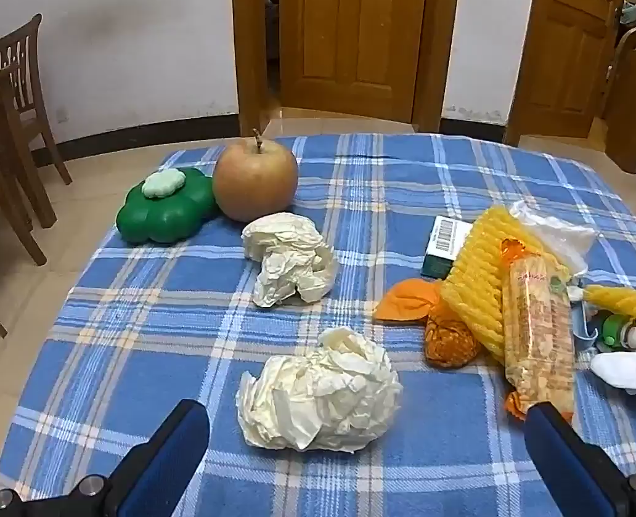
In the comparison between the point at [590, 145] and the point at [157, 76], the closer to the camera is the point at [157, 76].
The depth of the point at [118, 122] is 1.80 m.
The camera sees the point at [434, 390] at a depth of 0.18 m.
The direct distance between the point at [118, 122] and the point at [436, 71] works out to 1.66 m.
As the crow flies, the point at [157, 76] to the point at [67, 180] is 0.69 m.
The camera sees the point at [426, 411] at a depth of 0.17 m.
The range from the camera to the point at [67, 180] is 1.65 m.
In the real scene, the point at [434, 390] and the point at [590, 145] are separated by 2.59 m, point to point.
